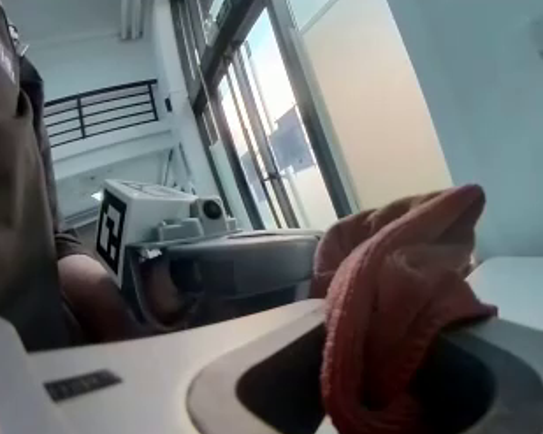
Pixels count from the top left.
Question: Distance of the spot at pixel (241, 199) from the lens? Answer in a sentence.
Answer: The camera sees the spot at pixel (241, 199) at a depth of 2.85m.

Question: Please verify whether the lens is less than 0.06m from the spot at pixel (285, 262).
Answer: No.

Question: please estimate depth for the spot at pixel (241, 2)
Answer in a sentence.
Answer: The spot at pixel (241, 2) has a depth from the camera of 1.67m.

Question: Could you estimate how far the spot at pixel (148, 109) is from the camera? Answer in a sentence.
Answer: The spot at pixel (148, 109) lies at roughly 4.26m from the camera.

